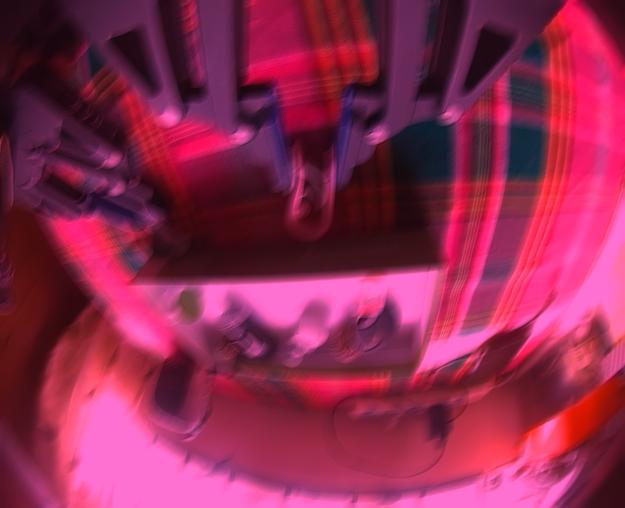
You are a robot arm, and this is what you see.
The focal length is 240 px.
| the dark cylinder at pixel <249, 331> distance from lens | 21.0cm |
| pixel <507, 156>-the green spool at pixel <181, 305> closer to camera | pixel <507, 156> |
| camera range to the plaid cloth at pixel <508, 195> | 11.5cm |
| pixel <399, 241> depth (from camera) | 13.2cm |
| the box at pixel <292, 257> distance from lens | 14.2cm |
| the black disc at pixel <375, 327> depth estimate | 17.9cm |
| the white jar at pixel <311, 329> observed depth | 19.0cm |
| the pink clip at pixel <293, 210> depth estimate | 12.4cm |
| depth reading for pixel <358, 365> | 21.4cm |
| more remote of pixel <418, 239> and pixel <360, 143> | pixel <418, 239> |
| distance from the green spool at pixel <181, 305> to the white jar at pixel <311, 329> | 11.8cm |
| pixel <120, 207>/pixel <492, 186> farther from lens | pixel <120, 207> |
